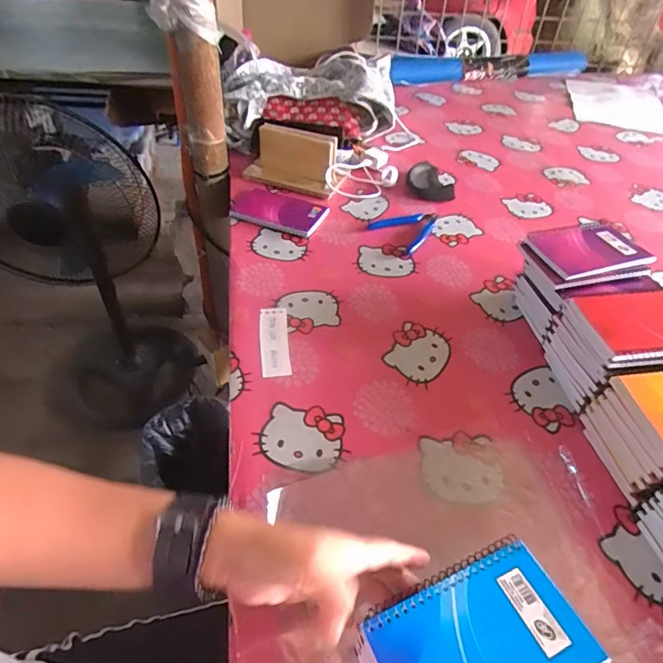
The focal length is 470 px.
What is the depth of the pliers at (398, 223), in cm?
71.4
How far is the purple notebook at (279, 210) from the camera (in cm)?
73.0
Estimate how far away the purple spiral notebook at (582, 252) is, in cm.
57.1
